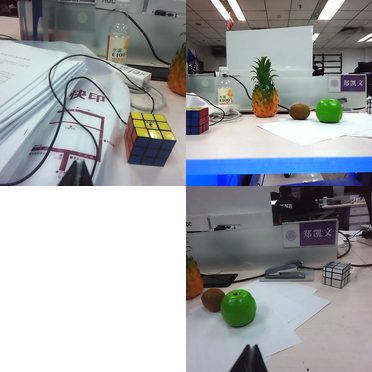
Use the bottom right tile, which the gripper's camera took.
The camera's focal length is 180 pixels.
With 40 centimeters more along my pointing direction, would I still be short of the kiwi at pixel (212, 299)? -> no
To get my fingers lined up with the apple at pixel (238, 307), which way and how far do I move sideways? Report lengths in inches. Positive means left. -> 2.2
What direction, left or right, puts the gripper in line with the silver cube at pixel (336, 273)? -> right
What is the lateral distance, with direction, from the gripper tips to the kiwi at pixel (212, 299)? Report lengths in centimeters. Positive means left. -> 13.4
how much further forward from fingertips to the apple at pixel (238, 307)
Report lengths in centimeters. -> 21.6
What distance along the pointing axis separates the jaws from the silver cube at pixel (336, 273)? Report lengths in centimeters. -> 36.9
